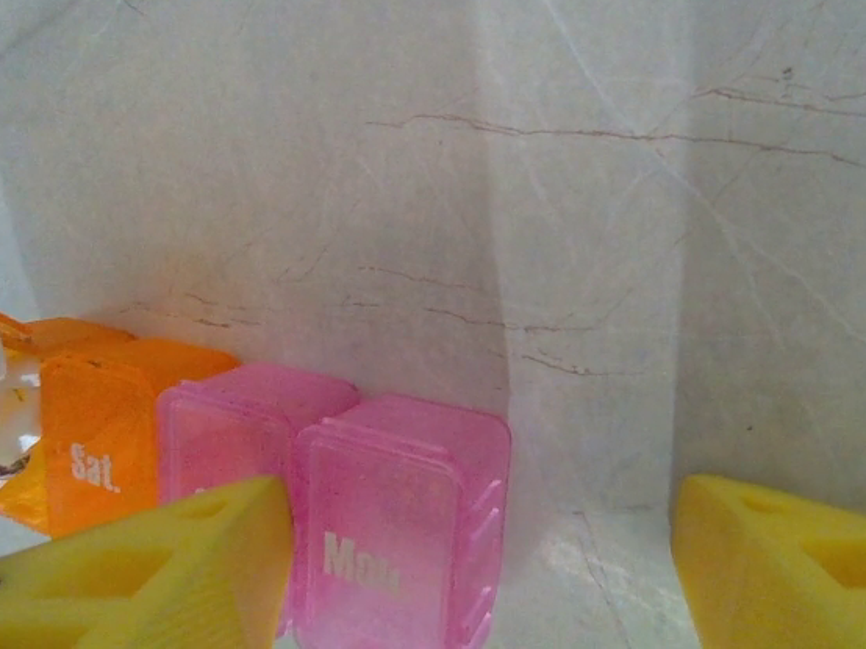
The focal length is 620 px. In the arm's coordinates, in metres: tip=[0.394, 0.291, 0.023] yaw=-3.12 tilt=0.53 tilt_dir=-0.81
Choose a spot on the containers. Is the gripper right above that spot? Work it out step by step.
Containers: pixel (291, 469)
Where the gripper would land: (480, 507)
Offset right in the picture ~ -0.025 m
Offset up in the picture ~ 0.008 m
Picture right, in the arm's axes = (cos(yaw), sin(yaw)) = (cos(-3.12), sin(-3.12)) = (-1.000, -0.022)
Picture up, in the arm's axes = (-sin(yaw), cos(yaw)) = (0.022, -1.000)
Move = offset right * picture right + offset up * picture up = -0.025 * (-1.000, -0.022) + 0.008 * (0.022, -1.000) = (0.025, -0.007) m
Goal = tip + move = (0.394, 0.291) + (0.025, -0.007) = (0.419, 0.284) m
Length of the move = sqrt(0.025**2 + (-0.007)**2) = 0.026 m
Lined up (within 0.02 m)? 0.026 >= 0.02, so no
